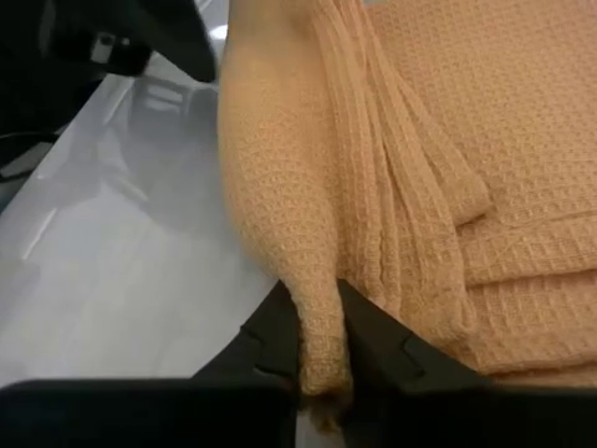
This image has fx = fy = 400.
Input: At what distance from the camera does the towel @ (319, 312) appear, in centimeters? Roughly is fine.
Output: 8 centimeters
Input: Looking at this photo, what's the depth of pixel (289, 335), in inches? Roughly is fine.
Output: 3 inches
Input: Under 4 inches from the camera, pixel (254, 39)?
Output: No
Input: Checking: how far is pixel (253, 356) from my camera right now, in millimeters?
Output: 63 millimeters
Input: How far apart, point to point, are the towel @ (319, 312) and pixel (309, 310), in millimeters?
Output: 2 millimeters
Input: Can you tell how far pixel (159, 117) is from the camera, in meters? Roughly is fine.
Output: 0.20 meters
